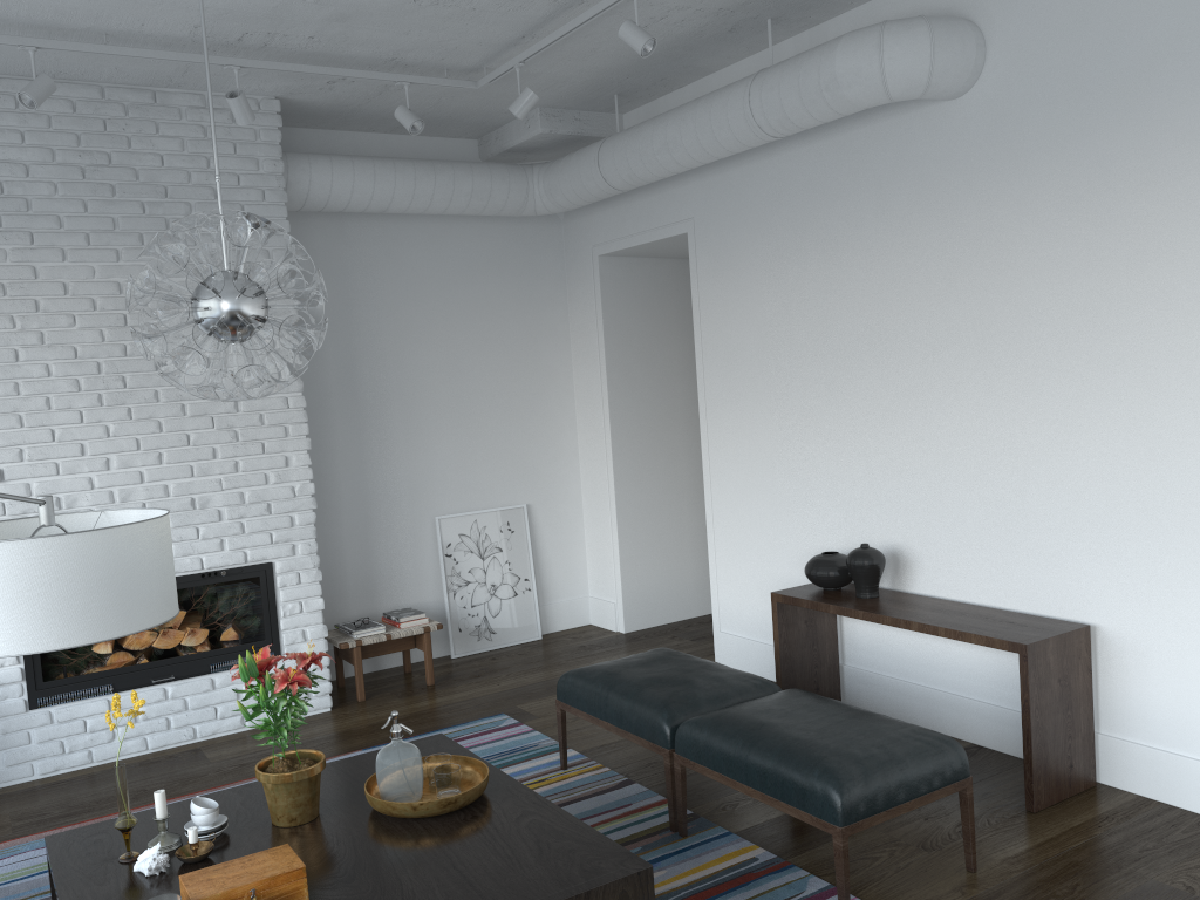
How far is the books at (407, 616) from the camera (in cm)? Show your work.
Endpoints: (382, 621), (425, 612)
True size ≈ 25.4 cm
Size in the image = √((425 - 382)² + (621 - 612)²) = 44 px
Focal length ≈ 1040 px
Depth = focal length · true size / size in the image = 1040 · 25.4 / 44 = 600.4 cm
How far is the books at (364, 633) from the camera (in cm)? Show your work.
Endpoints: (349, 636), (386, 630)
True size ≈ 20.9 cm
Size in the image = √((386 - 349)² + (636 - 630)²) = 37 px
Depth = focal length · true size / size in the image = 1040 · 20.9 / 37 = 587.5 cm
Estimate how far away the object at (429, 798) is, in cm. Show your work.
Endpoints: (367, 800), (489, 770)
True size ≈ 39.0 cm
Size in the image = √((489 - 367)² + (800 - 770)²) = 126 px
Depth = focal length · true size / size in the image = 1040 · 39.0 / 126 = 321.9 cm
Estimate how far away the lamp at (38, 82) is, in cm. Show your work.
Endpoints: (34, 46), (28, 109)
True size ≈ 25.1 cm
Size in the image = √((34 - 28)² + (109 - 46)²) = 63 px
Depth = focal length · true size / size in the image = 1040 · 25.1 / 63 = 414.3 cm
